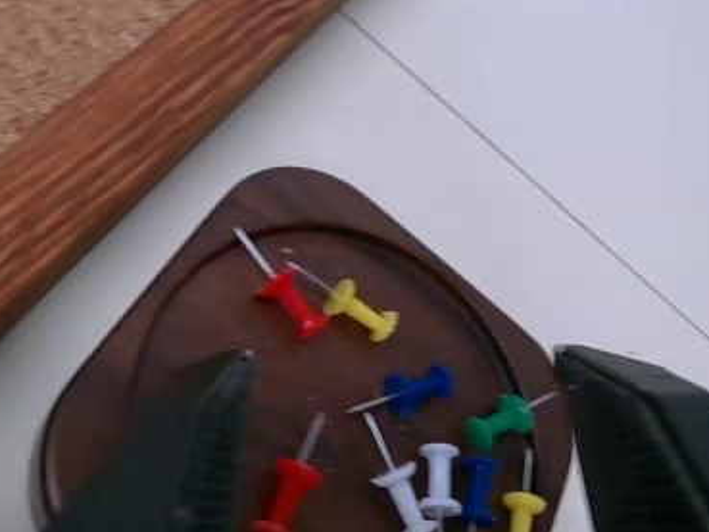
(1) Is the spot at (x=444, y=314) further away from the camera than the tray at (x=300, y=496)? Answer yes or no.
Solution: yes
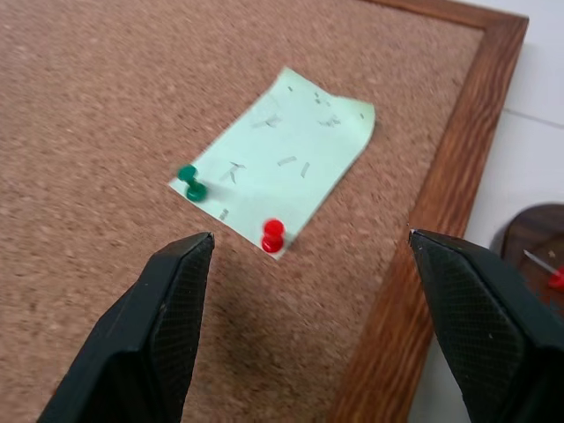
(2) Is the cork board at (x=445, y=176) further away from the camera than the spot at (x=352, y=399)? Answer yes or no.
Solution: yes
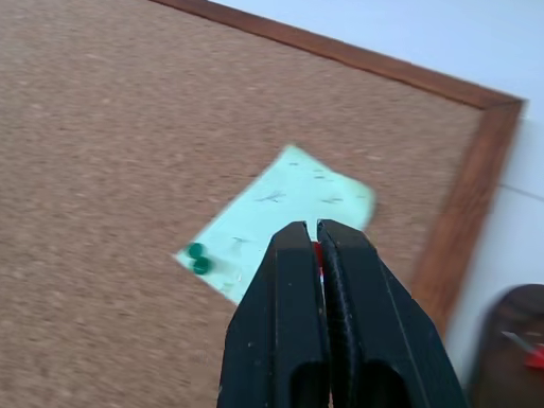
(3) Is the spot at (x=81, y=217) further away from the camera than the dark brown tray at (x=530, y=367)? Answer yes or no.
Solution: yes
